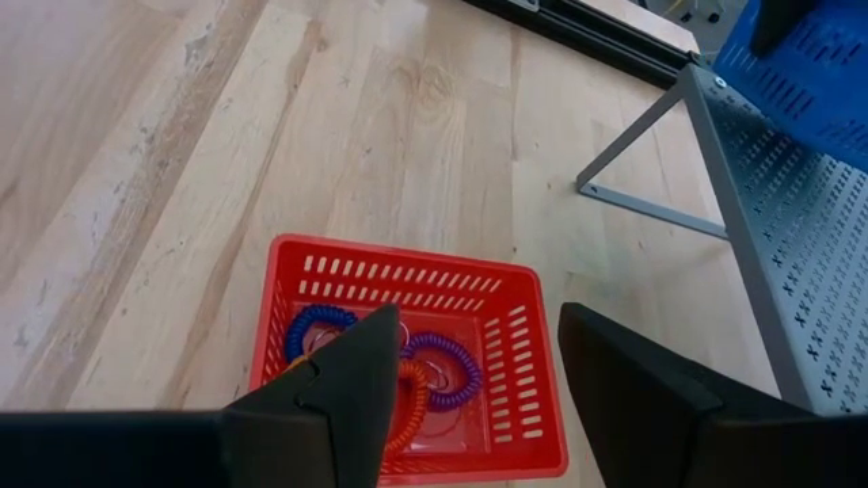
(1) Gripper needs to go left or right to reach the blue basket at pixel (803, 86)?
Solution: Easy: right.
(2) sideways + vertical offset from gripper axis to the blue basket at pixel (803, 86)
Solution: You'd move 190 millimetres right and 54 millimetres up.
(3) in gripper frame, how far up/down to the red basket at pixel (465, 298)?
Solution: You'd move 74 millimetres down.
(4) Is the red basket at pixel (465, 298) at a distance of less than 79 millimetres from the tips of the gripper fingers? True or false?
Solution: false
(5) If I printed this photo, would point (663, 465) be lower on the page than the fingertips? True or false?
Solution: True.
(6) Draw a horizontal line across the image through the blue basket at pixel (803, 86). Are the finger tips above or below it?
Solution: The finger tips appear below the blue basket at pixel (803, 86) in the image.
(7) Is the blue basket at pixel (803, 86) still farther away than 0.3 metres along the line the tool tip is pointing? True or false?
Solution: false
